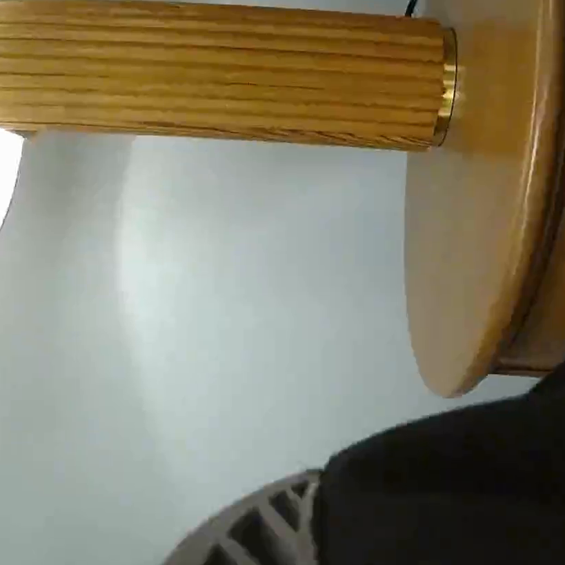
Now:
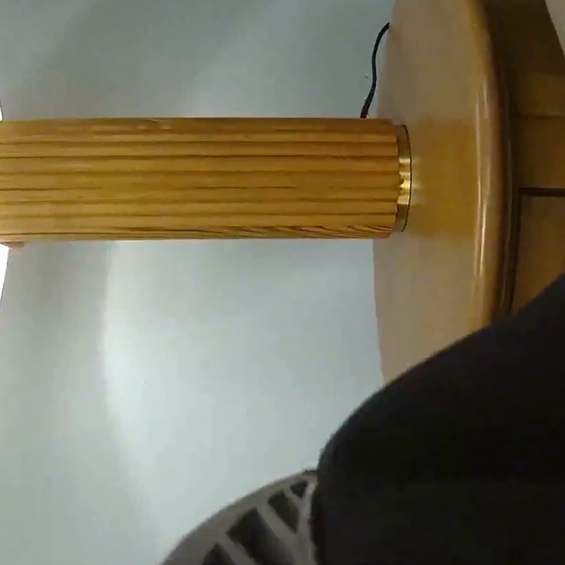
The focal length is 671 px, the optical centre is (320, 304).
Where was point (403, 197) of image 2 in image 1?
[445, 108]
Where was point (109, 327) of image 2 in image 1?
[125, 225]
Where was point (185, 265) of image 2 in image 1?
[206, 165]
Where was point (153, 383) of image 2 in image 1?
[167, 287]
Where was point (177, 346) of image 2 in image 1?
[194, 250]
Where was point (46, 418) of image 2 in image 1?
[57, 315]
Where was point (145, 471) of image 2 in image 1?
[155, 375]
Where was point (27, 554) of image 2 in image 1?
[33, 450]
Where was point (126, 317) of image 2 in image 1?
[143, 216]
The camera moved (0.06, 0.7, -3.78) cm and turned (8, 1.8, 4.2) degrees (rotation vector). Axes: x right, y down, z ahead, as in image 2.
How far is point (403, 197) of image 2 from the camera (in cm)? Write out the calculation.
Same point in image 1: (445, 108)
Lens distortion: small
Without the rotation = (445, 108) rotated by (-8, -1.8, -4.2) degrees = (409, 199)
Parallax in x = 409 - 403 = 6 px, too small to triangulate
Depth by eye ~ 62.4 cm
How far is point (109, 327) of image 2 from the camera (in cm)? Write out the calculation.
Same point in image 1: (125, 225)
Lens distortion: small
Without the rotation = (125, 225) rotated by (-8, -1.8, -4.2) degrees = (101, 334)
Parallax in x = 101 - 109 = -8 px, too small to triangulate
Depth by eye ~ 96.6 cm
